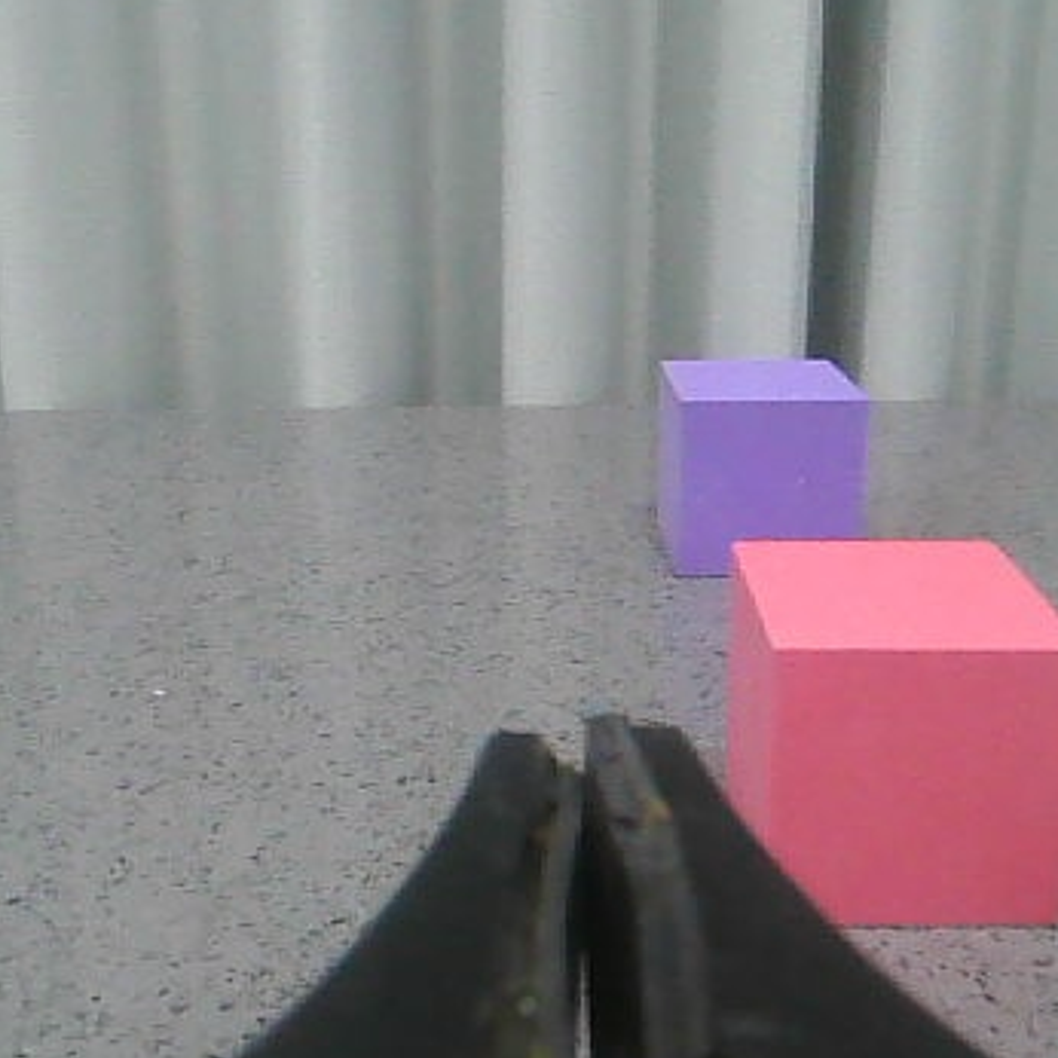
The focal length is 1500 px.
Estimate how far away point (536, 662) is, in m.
0.43
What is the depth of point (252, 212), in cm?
70.3
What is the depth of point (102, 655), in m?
0.43
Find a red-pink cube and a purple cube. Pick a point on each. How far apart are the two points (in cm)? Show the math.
Red-pink cube: at (903, 738), depth: about 29.0 cm
Purple cube: at (762, 457), depth: about 48.2 cm
Difference across the image: about 5.8 cm
Depth difference = 48.2 - 29.0 = 19.2 cm
Total distance = sqrt(difference across the image^2 + depth difference^2) = sqrt(5.8^2 + 19.2^2) = 20.1 cm
